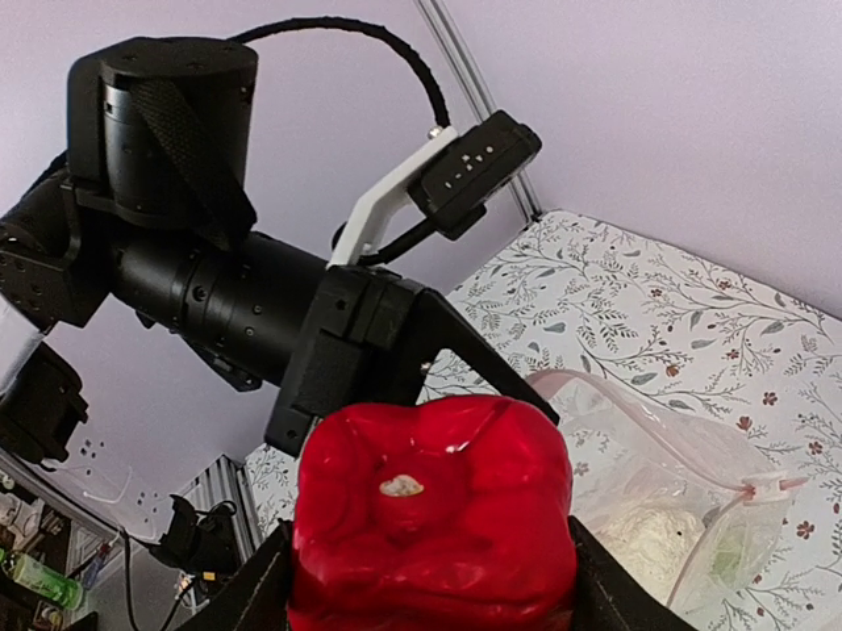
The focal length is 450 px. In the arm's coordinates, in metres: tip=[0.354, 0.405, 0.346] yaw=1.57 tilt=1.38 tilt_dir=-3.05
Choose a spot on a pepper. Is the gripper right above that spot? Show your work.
Pepper: at (434, 514)
Where the gripper would land: (428, 542)
Error right in the picture ~ 0.012 m
Error up in the picture ~ -0.005 m, after correcting for the viewing angle (in raw pixels, the point is above the landing spot)
Picture right, in the arm's axes = (cos(yaw), sin(yaw)) = (cos(1.57), sin(1.57)) = (0.001, 1.000)
Picture up, in the arm's axes = (-sin(yaw), cos(yaw)) = (-1.000, 0.001)
Move = error right * picture right + error up * picture up = 0.012 * (0.001, 1.000) + (-0.005) * (-1.000, 0.001) = (0.005, 0.012) m
Target = tip + move = (0.354, 0.405) + (0.005, 0.012) = (0.359, 0.417) m
Distance to move = sqrt(0.005**2 + 0.012**2) = 0.013 m
Lined up (within 0.02 m)? 0.013 < 0.02, so yes
